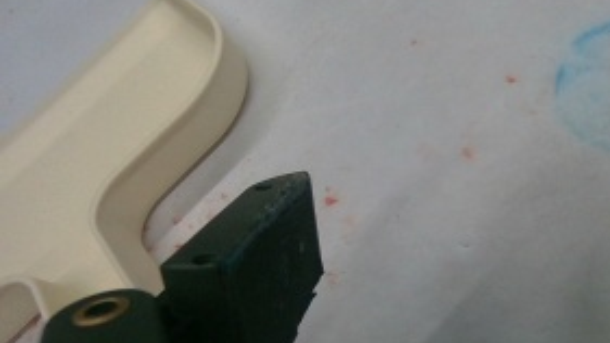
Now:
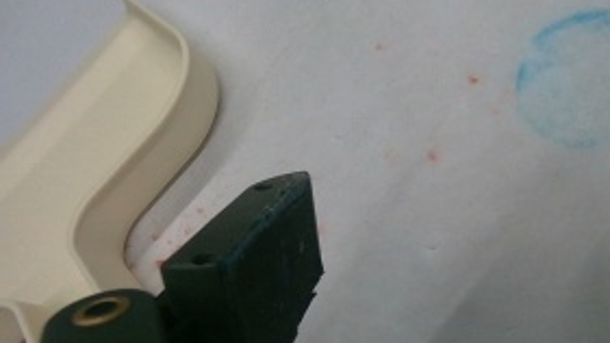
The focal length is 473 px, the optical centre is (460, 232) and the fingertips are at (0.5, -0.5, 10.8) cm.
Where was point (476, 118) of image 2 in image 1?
[513, 117]
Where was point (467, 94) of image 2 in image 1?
[504, 93]
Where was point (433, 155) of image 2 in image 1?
[467, 152]
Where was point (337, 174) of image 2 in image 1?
[368, 166]
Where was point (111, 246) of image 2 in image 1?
[130, 228]
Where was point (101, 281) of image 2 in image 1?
[122, 261]
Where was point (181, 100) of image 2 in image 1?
[211, 85]
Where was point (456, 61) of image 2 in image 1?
[494, 61]
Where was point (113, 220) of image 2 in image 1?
[134, 202]
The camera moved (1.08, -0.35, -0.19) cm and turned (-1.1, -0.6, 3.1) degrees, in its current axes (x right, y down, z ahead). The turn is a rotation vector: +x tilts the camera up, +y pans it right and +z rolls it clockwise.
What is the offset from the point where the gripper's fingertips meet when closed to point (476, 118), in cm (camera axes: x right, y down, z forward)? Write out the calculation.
In image 1: (513, 117)
Lens distortion: small
Without the rotation = (513, 117) rotated by (1.1, 0.6, -3.1) degrees = (512, 104)
Disparity in x = 512 - 476 = 36 px
Pixels from centre = 512 - 460 = 52 px
Depth = (focal length * move right - pixels from centre * move ahead) / disparity = (473 * 1.08 - 52 * (-0.19)) / 36 = (510.84 - (-9.88)) / 36 = 520.72 / 36 = 14.5 cm
Right of the camera = (x - centre x) * depth / focal length = (476 - 460) * 14.5 / 473 = 0.5 cm
Down from the camera = (y - centre y) * depth / focal length = (118 - 232) * 14.5 / 473 = -3.5 cm
From the fingertips = (right, down, depth) - fingertips = (0.5, -3.5, 14.5) - (0.5, -0.5, 10.8) = (0.0, -3.0, 3.7) cm
Between the fingers? no
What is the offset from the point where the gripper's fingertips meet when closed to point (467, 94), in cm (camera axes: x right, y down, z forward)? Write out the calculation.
In image 1: (504, 93)
Lens distortion: small
Without the rotation = (504, 93) rotated by (1.1, 0.6, -3.1) degrees = (501, 81)
Disparity in x = 501 - 467 = 34 px
Pixels from centre = 501 - 460 = 41 px
Depth = (focal length * move right - pixels from centre * move ahead) / disparity = (473 * 1.08 - 41 * (-0.19)) / 34 = (510.84 - (-7.79)) / 34 = 518.63 / 34 = 15.3 cm
Right of the camera = (x - centre x) * depth / focal length = (467 - 460) * 15.3 / 473 = 0.2 cm
Down from the camera = (y - centre y) * depth / focal length = (94 - 232) * 15.3 / 473 = -4.5 cm
From the fingertips = (right, down, depth) - fingertips = (0.2, -4.5, 15.3) - (0.5, -0.5, 10.8) = (-0.3, -4.0, 4.5) cm
Between the fingers? no
